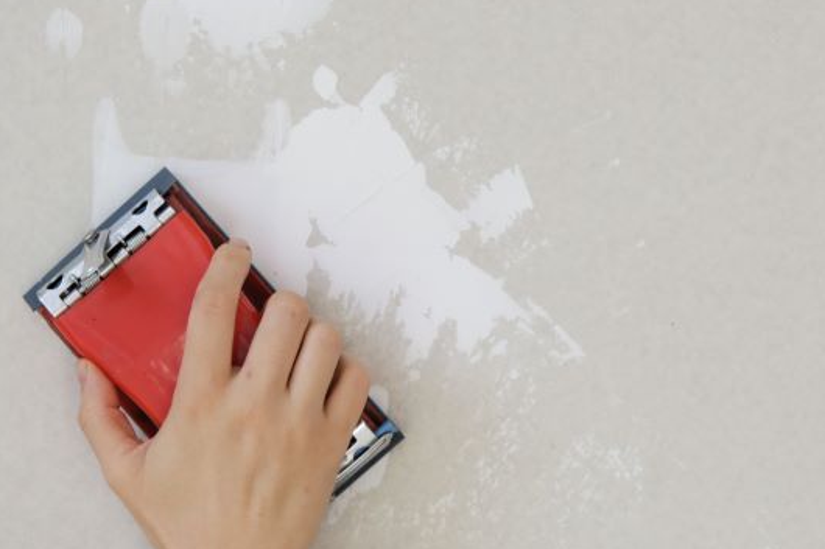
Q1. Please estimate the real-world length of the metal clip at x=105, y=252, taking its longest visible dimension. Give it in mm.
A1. Taking its longest dimension, the metal clip at x=105, y=252 measures about 72 millimetres.

